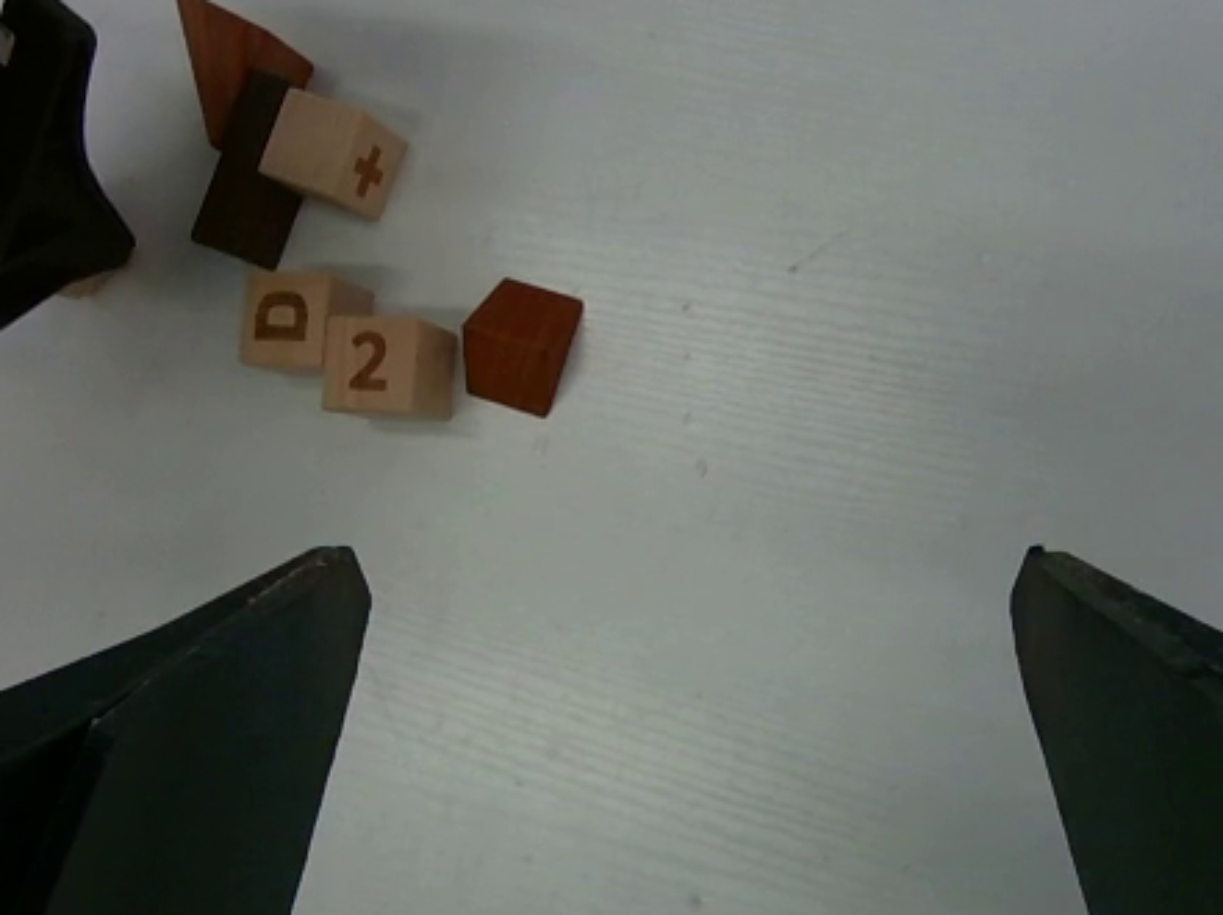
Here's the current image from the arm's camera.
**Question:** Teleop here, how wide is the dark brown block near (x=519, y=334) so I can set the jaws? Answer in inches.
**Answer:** The breadth of the dark brown block near (x=519, y=334) is about 1.3 in.

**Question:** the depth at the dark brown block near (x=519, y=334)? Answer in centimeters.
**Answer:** The estimated depth of the dark brown block near (x=519, y=334) from the camera is 33.5 cm.

